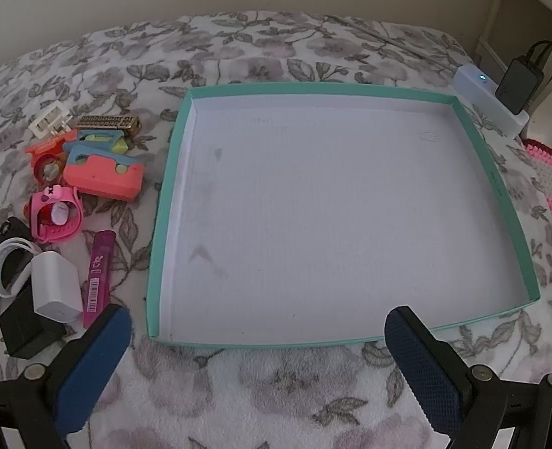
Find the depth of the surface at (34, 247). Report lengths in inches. about 7.6 inches
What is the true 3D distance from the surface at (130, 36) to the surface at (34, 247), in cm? about 39.8 centimetres
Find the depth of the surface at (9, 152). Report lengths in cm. about 28.4 centimetres
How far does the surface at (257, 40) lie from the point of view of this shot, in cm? about 37.3 centimetres
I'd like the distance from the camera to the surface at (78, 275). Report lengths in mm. about 214 millimetres
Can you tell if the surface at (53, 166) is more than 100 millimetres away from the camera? yes
